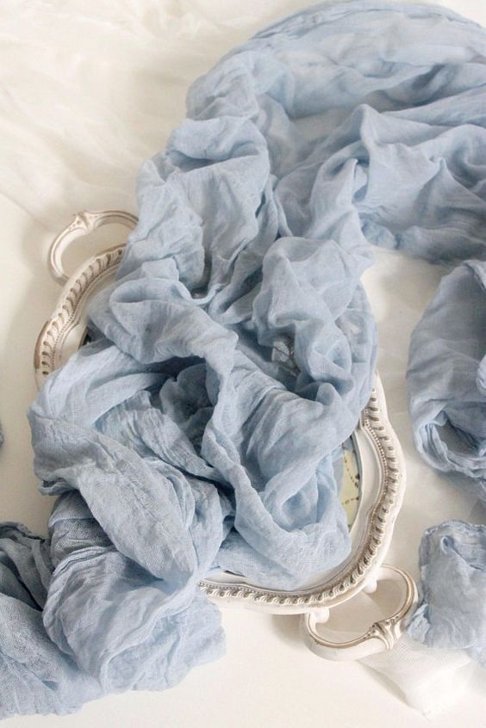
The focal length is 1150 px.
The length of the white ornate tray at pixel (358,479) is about 0.364m.
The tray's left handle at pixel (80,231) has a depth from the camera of 0.916m.
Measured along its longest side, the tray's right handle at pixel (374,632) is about 0.080m.
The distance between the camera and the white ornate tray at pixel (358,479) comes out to 0.828m.
